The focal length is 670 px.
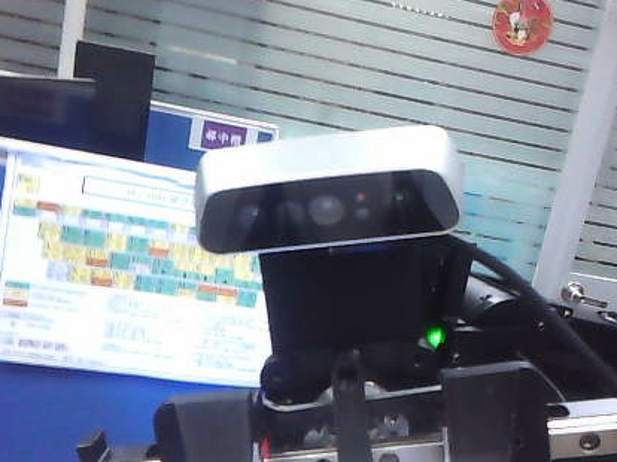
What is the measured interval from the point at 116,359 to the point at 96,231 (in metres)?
0.126

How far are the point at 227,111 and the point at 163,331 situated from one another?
996 mm

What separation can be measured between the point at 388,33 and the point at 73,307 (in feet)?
3.701

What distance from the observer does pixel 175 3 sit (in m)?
1.500

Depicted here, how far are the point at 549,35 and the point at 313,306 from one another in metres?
1.557

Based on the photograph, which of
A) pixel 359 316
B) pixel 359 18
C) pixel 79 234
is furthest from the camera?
pixel 359 18

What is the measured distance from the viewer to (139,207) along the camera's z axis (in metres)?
0.614

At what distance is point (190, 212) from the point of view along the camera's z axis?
0.622 meters

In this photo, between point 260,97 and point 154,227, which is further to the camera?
point 260,97

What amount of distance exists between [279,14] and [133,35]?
0.322m

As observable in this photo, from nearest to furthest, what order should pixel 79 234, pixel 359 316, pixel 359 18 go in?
1. pixel 359 316
2. pixel 79 234
3. pixel 359 18

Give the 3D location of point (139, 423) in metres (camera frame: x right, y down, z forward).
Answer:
(-0.164, 0.188, 0.668)

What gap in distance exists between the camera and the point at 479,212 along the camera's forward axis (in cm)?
167.4

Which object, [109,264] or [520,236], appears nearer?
[109,264]

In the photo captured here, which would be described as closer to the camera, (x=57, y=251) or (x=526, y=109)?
(x=57, y=251)

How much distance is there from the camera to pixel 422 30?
1551 millimetres

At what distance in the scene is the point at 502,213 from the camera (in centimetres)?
167.8

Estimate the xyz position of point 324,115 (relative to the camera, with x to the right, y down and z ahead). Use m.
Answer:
(0.037, -0.270, 1.582)

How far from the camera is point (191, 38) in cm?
152.1

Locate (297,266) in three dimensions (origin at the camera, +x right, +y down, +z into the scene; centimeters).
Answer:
(-0.3, 1.1, 20.4)

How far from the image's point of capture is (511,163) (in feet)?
5.388

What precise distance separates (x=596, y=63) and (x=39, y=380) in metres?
1.445

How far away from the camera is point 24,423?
65.2 cm
